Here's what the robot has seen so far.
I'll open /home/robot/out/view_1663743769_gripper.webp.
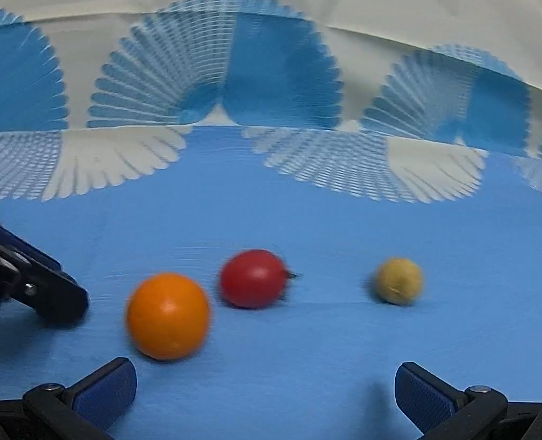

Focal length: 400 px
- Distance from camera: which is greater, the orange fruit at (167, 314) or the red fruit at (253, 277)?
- The red fruit
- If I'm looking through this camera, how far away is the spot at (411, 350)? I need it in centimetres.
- 18.0cm
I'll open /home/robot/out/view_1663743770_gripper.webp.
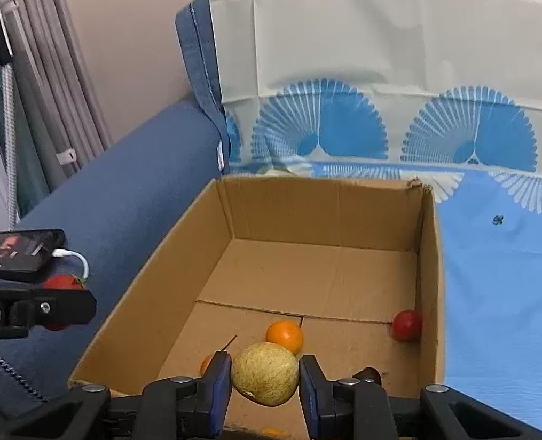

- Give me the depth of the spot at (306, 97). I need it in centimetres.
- 74.0cm
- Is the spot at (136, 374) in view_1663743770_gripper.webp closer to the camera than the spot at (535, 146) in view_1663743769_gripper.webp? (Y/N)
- Y
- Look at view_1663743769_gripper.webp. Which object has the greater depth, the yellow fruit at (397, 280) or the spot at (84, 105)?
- The spot at (84, 105)
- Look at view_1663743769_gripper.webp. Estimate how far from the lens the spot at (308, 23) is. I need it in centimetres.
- 38.5cm
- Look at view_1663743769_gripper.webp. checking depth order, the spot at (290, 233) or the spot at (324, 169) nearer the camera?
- The spot at (290, 233)
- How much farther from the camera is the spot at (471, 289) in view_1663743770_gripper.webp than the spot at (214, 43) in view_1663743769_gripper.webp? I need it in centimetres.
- 8.6cm
